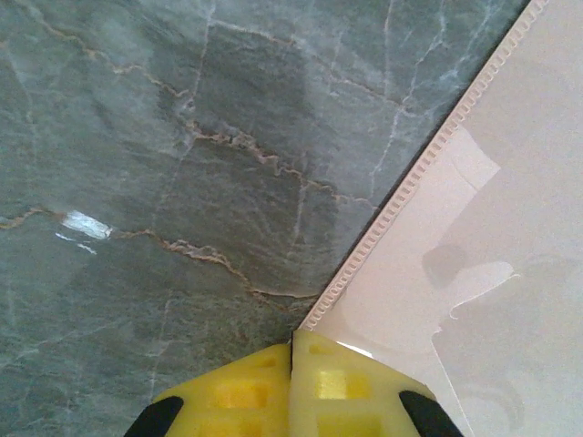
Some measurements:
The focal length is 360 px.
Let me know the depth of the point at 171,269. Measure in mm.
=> The depth is 84 mm.
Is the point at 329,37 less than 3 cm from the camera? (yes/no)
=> No.
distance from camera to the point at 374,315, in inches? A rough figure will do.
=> Roughly 4 in.
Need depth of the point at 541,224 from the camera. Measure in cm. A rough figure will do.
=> I'd say 9 cm.
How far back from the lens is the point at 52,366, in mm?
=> Approximately 87 mm.
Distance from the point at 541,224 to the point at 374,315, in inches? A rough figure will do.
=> My estimate is 2 in.
